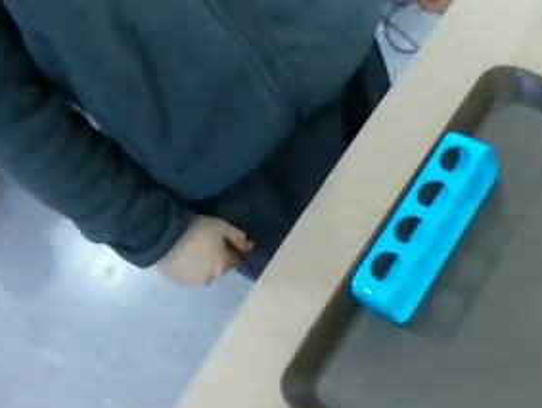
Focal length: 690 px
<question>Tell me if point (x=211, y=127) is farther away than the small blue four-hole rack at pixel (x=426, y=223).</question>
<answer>Yes.</answer>
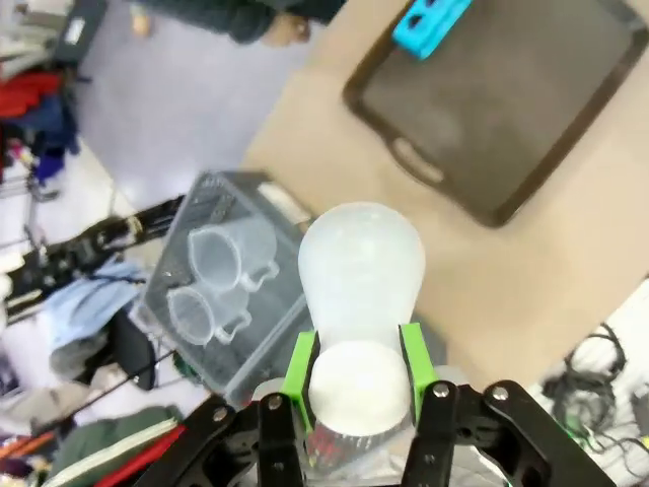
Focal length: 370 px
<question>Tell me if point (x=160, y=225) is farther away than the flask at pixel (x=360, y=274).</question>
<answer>Yes.</answer>
